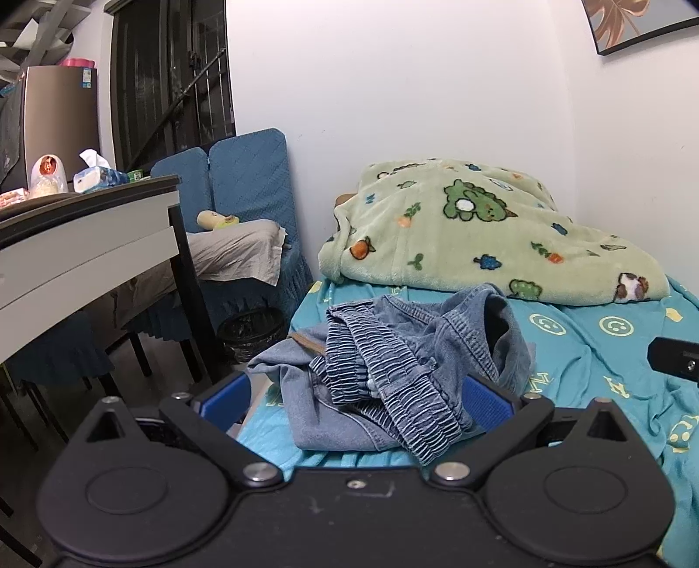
From the camera, the spot at pixel [136, 290] is more distant than the spot at pixel [548, 424] by 79.3 cm.
Between the spot at pixel [309, 219] and the spot at pixel [323, 278], the one closer to the camera is the spot at pixel [323, 278].
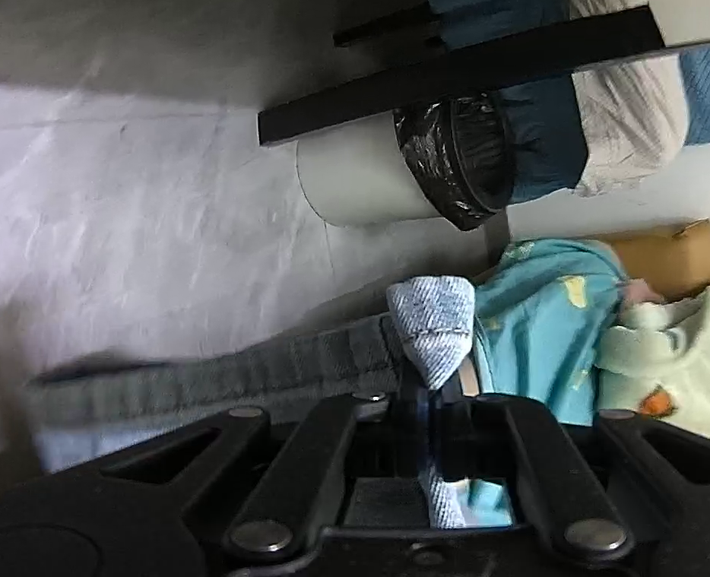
From the camera, the spot at pixel [50, 93] is more distant than the spot at pixel [500, 543] by 46.0 cm.
Between the spot at pixel [29, 442] and the spot at pixel [248, 147], the one closer to the camera is the spot at pixel [29, 442].
